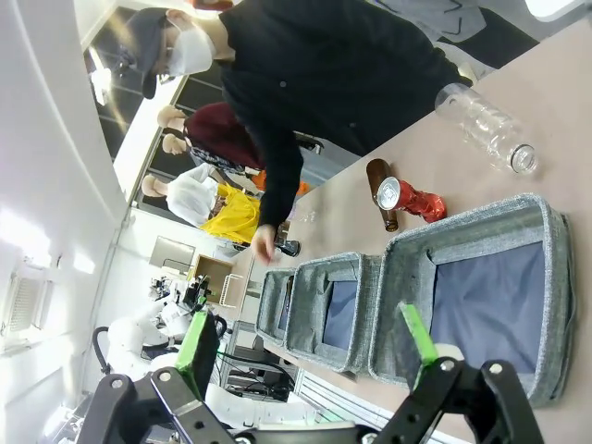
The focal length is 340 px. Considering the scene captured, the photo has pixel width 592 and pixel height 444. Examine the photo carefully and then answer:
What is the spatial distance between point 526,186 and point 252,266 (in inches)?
87.91

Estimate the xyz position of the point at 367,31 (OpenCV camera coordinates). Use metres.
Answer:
(0.147, -0.407, 0.599)

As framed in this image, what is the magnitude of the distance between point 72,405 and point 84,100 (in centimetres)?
427.3

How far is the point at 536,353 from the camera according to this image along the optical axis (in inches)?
11.74

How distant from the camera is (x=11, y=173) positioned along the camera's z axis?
5.612 feet

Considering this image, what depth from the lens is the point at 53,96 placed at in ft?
6.197

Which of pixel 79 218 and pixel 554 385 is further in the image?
pixel 79 218

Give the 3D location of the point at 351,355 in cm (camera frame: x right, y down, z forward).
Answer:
(9.1, 21.2, 52.8)

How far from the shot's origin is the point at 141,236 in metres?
5.401

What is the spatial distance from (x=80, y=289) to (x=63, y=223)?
4.655ft

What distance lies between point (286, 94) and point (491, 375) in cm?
77.4

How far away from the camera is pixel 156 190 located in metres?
2.431

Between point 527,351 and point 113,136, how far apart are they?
5341 millimetres

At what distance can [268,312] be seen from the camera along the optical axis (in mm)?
1106

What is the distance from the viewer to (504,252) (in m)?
0.387

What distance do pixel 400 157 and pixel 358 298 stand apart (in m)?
0.352

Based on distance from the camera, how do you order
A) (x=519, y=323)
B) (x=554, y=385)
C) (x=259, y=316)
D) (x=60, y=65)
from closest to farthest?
(x=554, y=385) < (x=519, y=323) < (x=259, y=316) < (x=60, y=65)

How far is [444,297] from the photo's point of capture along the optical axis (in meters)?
0.473

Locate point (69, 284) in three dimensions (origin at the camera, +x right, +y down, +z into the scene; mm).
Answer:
(-2799, 685, 3435)

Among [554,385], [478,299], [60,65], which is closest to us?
[554,385]

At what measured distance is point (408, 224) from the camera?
62.8 centimetres

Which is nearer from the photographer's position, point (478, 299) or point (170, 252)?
point (478, 299)

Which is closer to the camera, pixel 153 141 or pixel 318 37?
pixel 318 37
